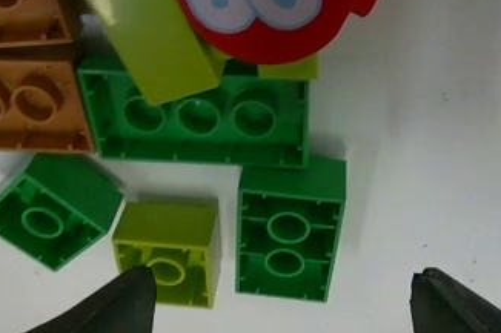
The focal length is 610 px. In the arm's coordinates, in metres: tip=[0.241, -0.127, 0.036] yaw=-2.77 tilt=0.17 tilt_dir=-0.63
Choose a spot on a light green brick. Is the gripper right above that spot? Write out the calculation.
Light green brick: pixel (172, 65)
Going straight down, the gripper lands at: (291, 187)
Error right in the picture ≈ -0.027 m
Error up in the picture ≈ 0.044 m
Picture right, in the arm's axes = (cos(yaw), sin(yaw)) = (cos(-2.77), sin(-2.77)) = (-0.932, -0.363)
Picture up, in the arm's axes = (-sin(yaw), cos(yaw)) = (0.363, -0.932)
Move = error right · picture right + error up · picture up = -0.027 · (-0.932, -0.363) + 0.044 · (0.363, -0.932) = (0.041, -0.031) m
New position = tip + move = (0.241, -0.127) + (0.041, -0.031) = (0.282, -0.158) m
Distance to move = √(0.041² + (-0.031)²) = 0.051 m
Lined up (within 0.02 m)? 0.051 ≥ 0.02, so no
